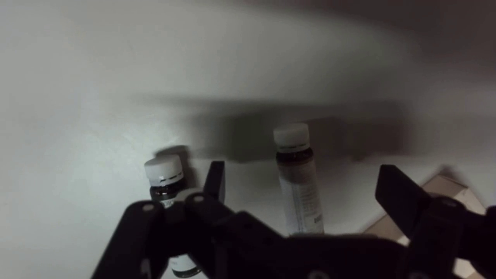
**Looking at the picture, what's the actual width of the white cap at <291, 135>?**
2.1 centimetres

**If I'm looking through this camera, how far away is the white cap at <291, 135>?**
17.3 centimetres

